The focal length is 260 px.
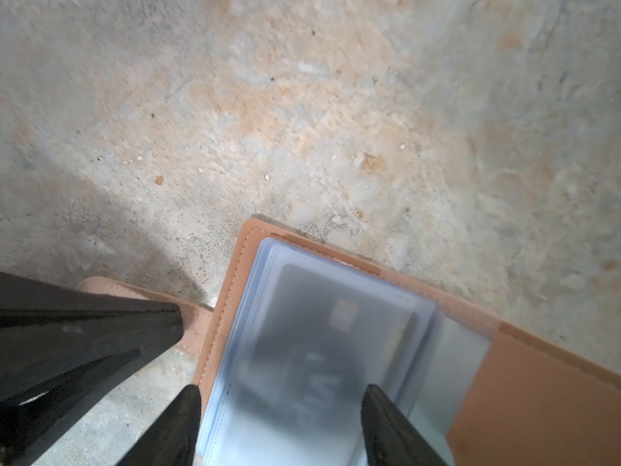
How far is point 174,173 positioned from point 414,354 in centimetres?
12.4

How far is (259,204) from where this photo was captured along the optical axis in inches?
4.29

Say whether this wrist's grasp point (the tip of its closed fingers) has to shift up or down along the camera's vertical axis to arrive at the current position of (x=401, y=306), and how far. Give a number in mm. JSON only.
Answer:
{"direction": "up", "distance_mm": 27}

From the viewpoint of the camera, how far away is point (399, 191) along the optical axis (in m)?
0.11

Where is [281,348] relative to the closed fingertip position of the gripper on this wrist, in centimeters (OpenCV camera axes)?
(-0.2, -0.9, 1.8)

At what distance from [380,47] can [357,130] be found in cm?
2.9

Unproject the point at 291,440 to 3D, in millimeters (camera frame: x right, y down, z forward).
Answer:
(-9, 88, 114)

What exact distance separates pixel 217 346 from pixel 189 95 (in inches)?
3.99

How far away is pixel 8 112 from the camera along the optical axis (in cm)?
10.5

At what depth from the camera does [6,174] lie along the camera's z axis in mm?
107

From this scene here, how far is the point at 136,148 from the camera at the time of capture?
4.21 inches

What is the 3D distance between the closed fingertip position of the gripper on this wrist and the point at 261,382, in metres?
0.02

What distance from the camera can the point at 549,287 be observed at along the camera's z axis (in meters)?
0.11

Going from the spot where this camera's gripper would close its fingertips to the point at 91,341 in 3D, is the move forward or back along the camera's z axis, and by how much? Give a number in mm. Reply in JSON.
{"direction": "back", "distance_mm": 21}

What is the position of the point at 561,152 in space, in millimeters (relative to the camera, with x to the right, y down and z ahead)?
(90, -27, 110)

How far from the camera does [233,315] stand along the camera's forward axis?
0.11 metres

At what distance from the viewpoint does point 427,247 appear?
111 mm

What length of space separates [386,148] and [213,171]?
0.07 meters

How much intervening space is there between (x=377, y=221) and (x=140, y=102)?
0.361 feet

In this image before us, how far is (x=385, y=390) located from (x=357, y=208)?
7.2 cm

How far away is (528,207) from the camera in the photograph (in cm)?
11.1

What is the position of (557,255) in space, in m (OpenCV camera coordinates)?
(0.093, 0.008, 0.112)
